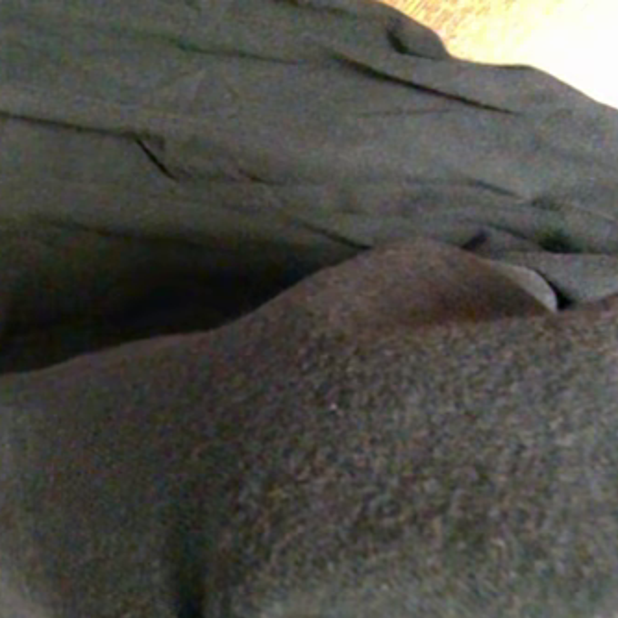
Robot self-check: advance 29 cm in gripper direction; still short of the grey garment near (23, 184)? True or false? false
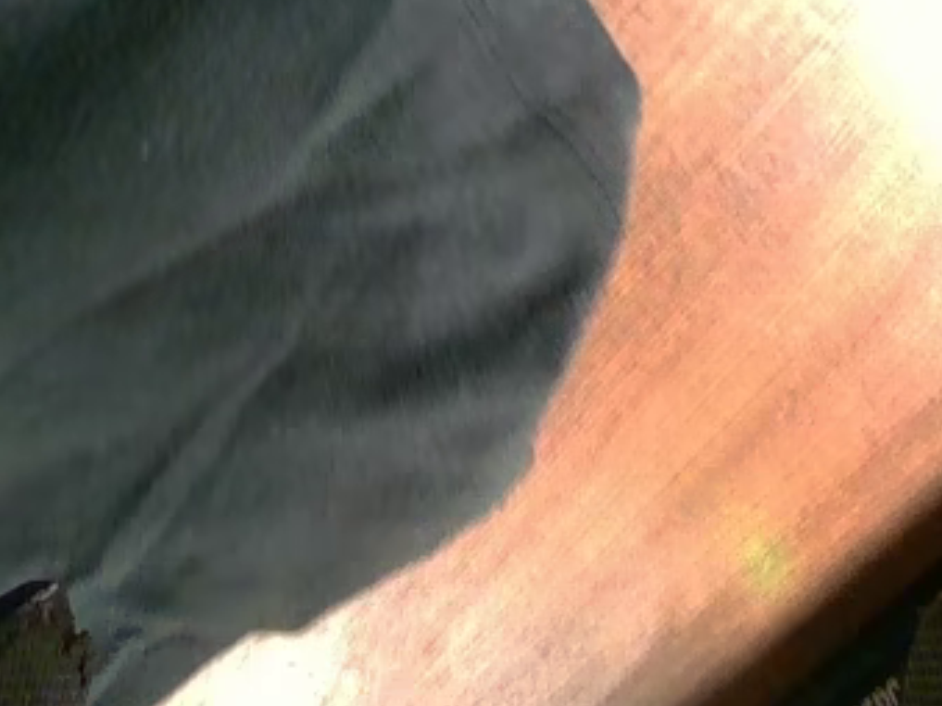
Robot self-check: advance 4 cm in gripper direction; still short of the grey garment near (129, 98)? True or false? true
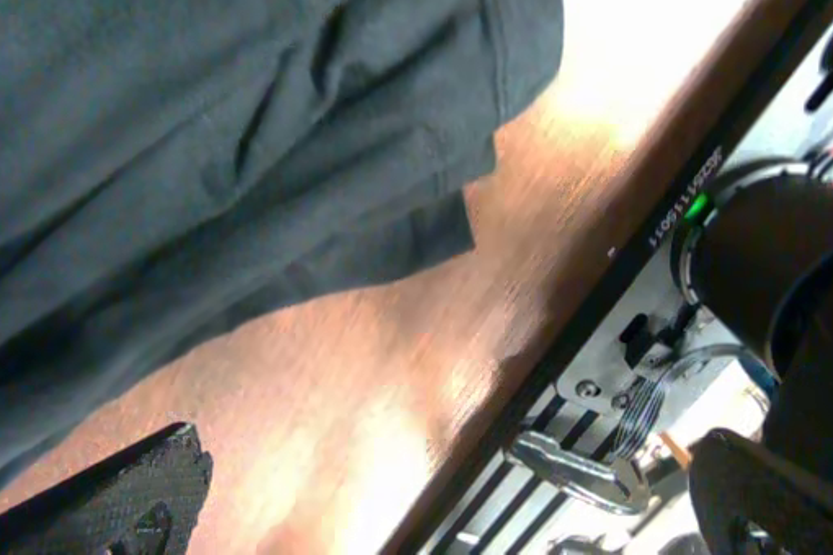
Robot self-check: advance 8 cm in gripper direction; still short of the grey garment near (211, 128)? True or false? true
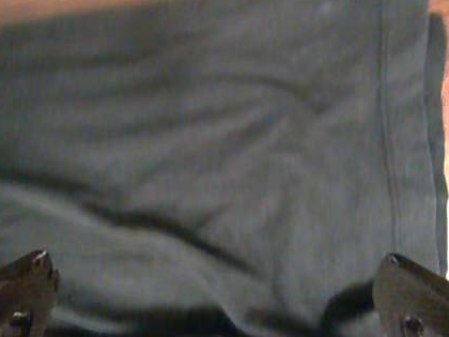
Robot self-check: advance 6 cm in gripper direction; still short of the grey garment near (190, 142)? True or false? true
